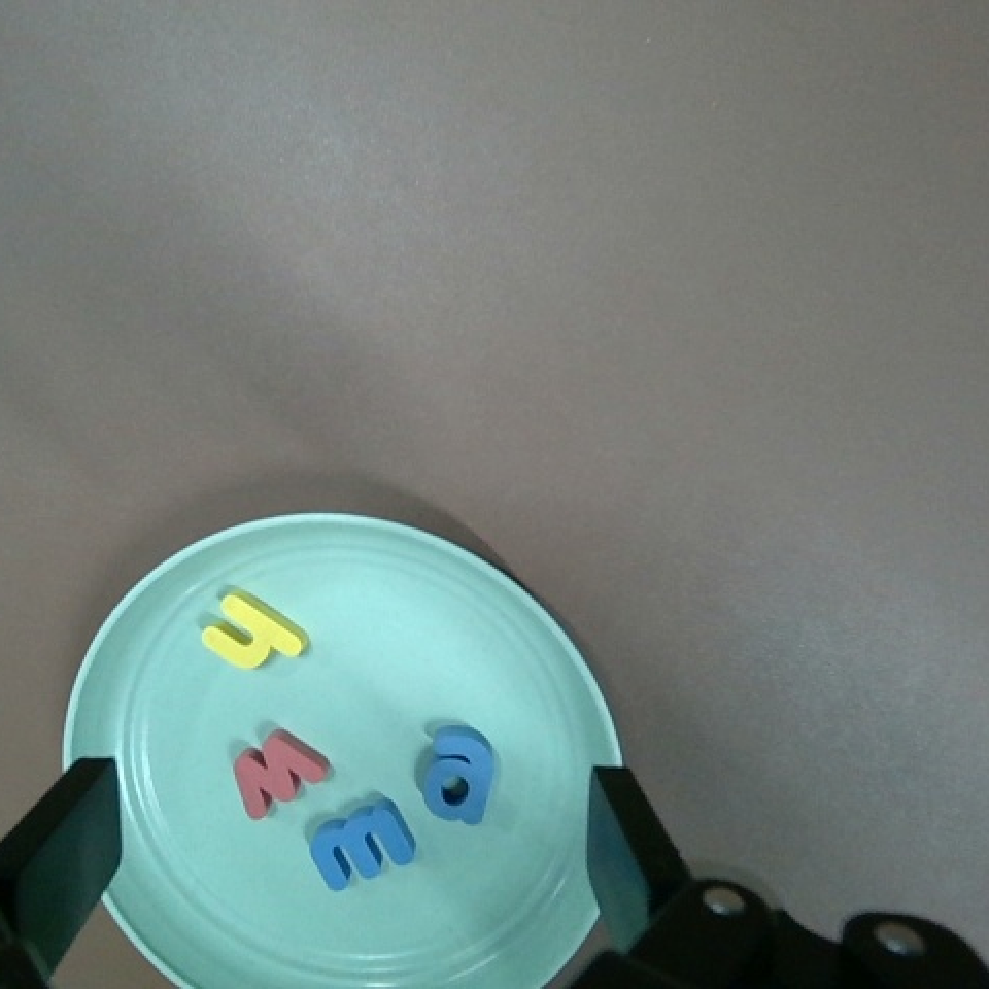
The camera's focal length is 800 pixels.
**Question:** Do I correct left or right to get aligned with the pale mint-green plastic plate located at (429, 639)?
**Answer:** Right

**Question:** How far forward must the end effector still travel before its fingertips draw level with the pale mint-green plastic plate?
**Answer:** 12.7 cm

